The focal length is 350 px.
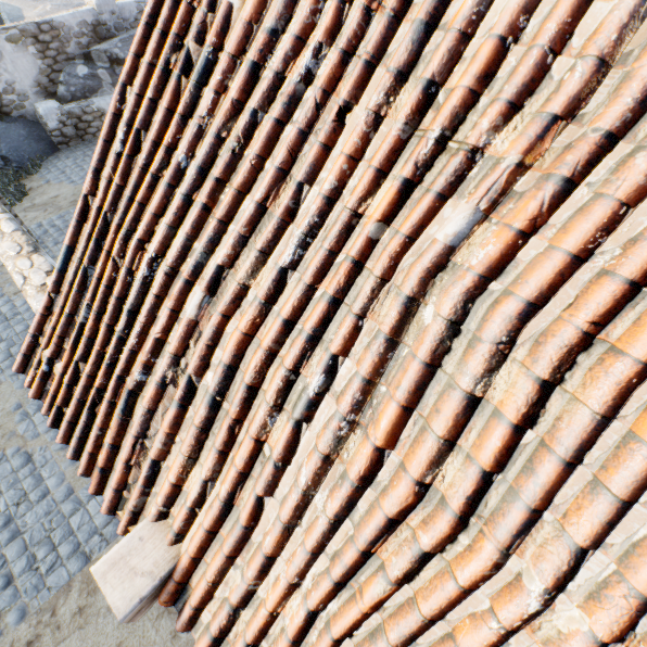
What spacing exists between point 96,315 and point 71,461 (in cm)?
435

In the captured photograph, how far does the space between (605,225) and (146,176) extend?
8.85ft

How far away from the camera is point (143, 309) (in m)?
2.46

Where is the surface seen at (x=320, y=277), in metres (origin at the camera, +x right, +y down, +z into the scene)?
(-0.01, -0.24, 1.80)

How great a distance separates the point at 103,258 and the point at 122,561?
6.77 feet

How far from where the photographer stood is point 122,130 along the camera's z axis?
2.58 meters

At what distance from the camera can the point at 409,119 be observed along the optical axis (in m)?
1.58

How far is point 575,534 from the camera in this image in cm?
123

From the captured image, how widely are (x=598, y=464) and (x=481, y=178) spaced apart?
1.19 meters

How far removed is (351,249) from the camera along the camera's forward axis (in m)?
1.69

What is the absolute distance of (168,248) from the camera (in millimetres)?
2347

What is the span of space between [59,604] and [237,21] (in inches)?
260

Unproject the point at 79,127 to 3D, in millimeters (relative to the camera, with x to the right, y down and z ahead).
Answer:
(-8149, -6569, 11711)

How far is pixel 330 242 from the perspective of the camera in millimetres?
1739

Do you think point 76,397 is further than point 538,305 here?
Yes

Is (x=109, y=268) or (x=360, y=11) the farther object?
(x=109, y=268)

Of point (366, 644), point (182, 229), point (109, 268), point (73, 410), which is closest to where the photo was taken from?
point (366, 644)

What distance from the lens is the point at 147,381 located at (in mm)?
2415

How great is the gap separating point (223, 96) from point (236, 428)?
79.7 inches

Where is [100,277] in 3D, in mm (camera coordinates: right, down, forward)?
(-1709, -356, 2690)

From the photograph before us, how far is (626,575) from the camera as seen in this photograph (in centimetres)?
117

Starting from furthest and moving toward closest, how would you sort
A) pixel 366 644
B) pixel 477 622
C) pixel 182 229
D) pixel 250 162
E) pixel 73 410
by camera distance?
pixel 73 410 → pixel 182 229 → pixel 250 162 → pixel 366 644 → pixel 477 622
